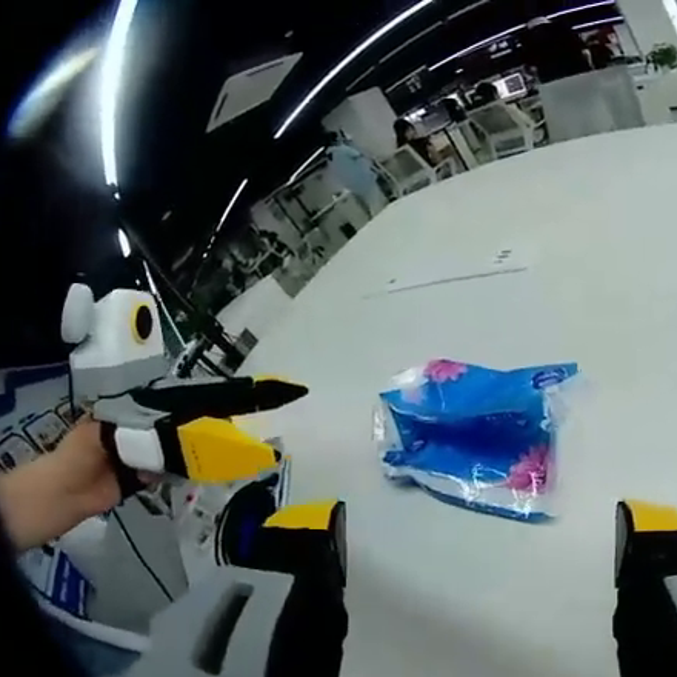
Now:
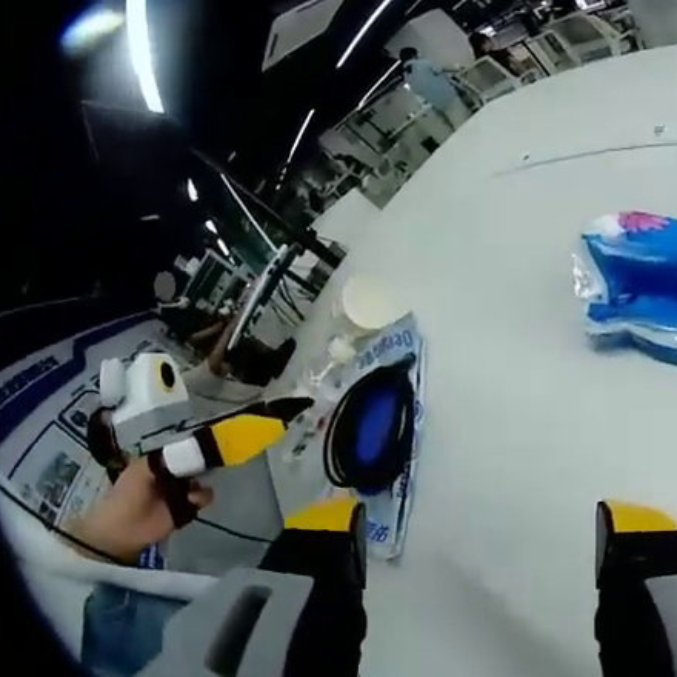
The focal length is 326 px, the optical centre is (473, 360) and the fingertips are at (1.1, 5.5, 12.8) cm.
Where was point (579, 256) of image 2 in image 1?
[380, 408]
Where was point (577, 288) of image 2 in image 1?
[376, 438]
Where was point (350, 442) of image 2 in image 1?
[235, 539]
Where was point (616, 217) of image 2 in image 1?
[422, 368]
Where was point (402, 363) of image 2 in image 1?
[269, 481]
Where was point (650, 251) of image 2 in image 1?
[428, 412]
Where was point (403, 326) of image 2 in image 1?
[274, 446]
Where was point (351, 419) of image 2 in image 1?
[235, 521]
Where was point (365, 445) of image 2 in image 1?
[244, 544]
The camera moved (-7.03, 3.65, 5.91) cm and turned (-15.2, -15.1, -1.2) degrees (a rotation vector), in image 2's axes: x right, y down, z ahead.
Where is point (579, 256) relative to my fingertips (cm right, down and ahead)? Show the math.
In image 1: (380, 408)
Lens distortion: too large to triangulate
Depth ≈ 18.6 cm
Right of the camera ≈ 6.5 cm
Down from the camera ≈ -6.5 cm
From the fingertips = (right, down, depth) - fingertips = (6.5, -6.5, 18.6) - (1.1, 5.5, 12.8) = (5.4, -12.0, 5.8) cm
If I closed now, would that point be between the fingertips? no
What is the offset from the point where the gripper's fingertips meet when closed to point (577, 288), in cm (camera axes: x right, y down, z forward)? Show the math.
In image 1: (376, 438)
Lens distortion: too large to triangulate
Depth ≈ 18.3 cm
Right of the camera ≈ 6.2 cm
Down from the camera ≈ -4.3 cm
From the fingertips = (right, down, depth) - fingertips = (6.2, -4.3, 18.3) - (1.1, 5.5, 12.8) = (5.1, -9.8, 5.5) cm
If I closed now, would that point be between the fingertips? no
